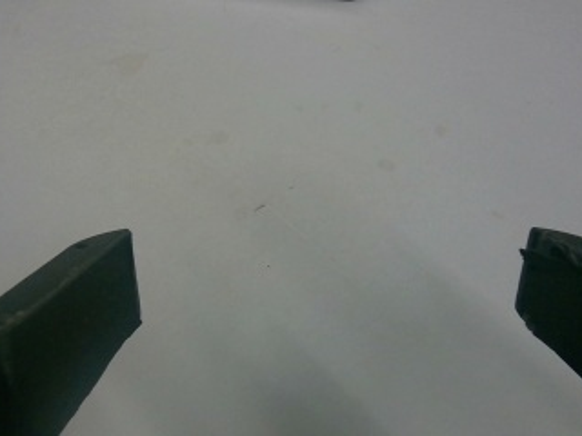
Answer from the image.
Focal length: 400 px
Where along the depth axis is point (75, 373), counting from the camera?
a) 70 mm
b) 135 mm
a
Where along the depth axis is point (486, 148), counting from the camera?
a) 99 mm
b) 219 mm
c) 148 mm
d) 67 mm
b
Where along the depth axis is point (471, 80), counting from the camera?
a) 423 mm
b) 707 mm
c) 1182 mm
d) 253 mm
d
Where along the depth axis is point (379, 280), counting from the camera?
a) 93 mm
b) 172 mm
b
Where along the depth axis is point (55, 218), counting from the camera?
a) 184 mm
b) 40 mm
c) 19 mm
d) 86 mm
a
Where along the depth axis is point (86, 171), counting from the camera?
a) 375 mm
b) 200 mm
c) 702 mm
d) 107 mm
b
